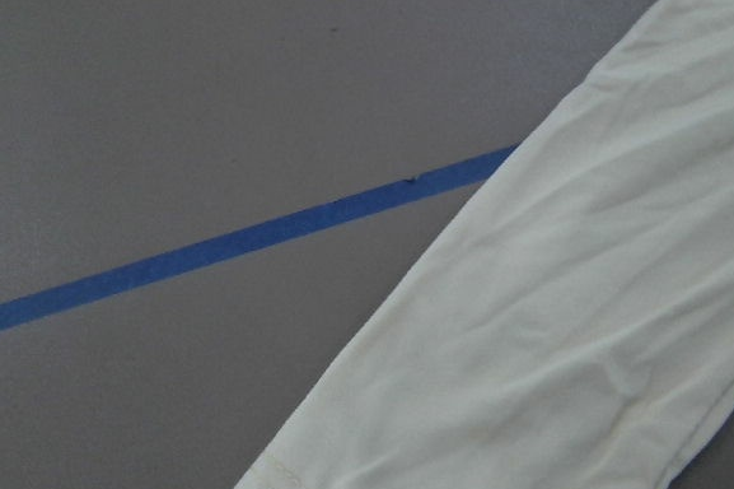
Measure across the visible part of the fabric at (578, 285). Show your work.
Physical span: about 11.1 cm
Opposite edges: (472, 196), (729, 412)
Apparent span = sqrt((729 - 472)^2 + (412 - 196)^2) = 336 px
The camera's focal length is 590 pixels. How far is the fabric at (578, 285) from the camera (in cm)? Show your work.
Depth = focal length * physical span / apparent span = 590 * 11.1 / 336 = 19.5 cm
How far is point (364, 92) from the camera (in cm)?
23.6
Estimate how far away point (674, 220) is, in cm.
21.1
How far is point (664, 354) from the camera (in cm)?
19.5
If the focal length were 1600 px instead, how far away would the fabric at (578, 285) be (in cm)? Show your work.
Depth = focal length * physical span / apparent span = 1600 * 11.1 / 336 = 52.9 cm
